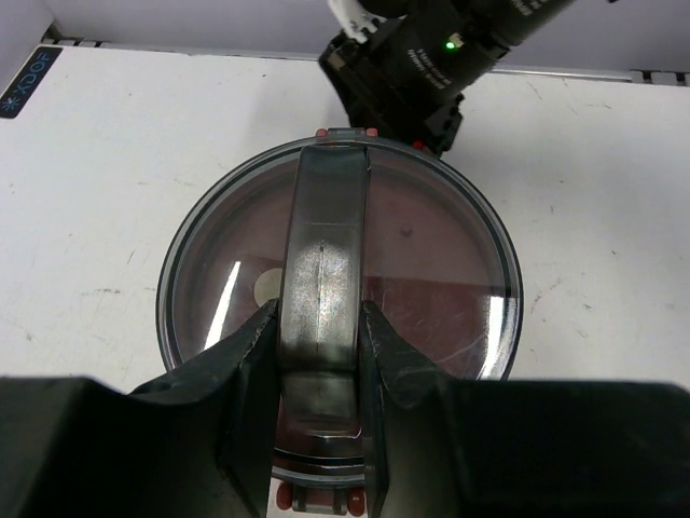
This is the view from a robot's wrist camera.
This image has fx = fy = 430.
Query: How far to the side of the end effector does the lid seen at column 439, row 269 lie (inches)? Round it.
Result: Right by 2in
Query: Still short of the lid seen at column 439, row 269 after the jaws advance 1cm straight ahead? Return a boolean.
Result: True
